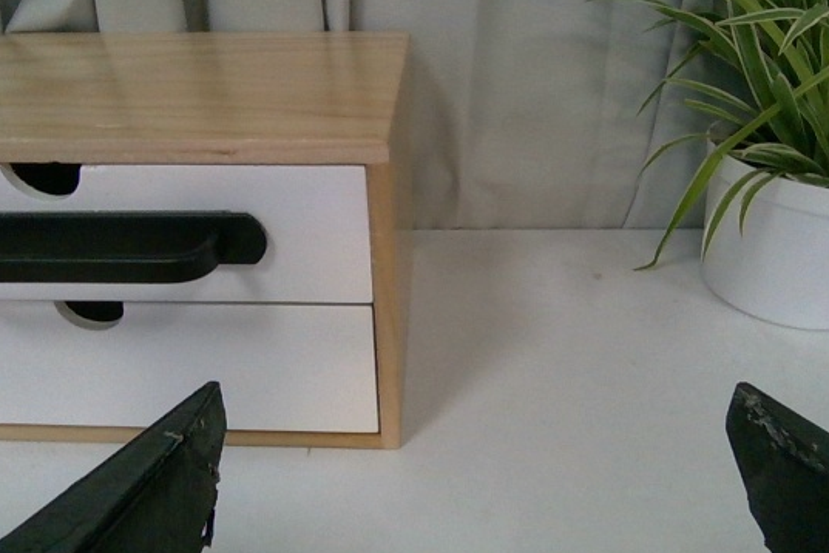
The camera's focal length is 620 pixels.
[request] At what distance from the camera does the drawer seen at 314,213 appear (centimetres)?
[reply] 29.8
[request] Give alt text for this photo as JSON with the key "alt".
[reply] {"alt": "A small wooden cabinet with white drawers beside a leafy green plant in a white pot, seen between two dark gripper fingers."}
[request] Does the drawer seen at 314,213 appear on the left or right relative to the tool tip?
[reply] left
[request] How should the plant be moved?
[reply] Hold it by the sides of the white pot and avoid pinching the leaves.
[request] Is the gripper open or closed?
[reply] Open, with nothing held
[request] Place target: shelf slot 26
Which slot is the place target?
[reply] The place target is shelf slot 26.
